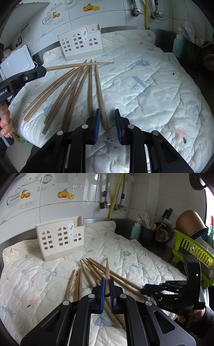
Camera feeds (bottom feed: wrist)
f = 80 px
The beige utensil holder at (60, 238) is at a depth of 25.3 centimeters.
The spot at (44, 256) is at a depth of 24.3 centimeters.
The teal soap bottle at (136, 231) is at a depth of 52.5 centimeters.
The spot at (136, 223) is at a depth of 51.5 centimeters.
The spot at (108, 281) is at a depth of 12.2 centimeters.
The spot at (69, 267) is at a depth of 24.9 centimeters.
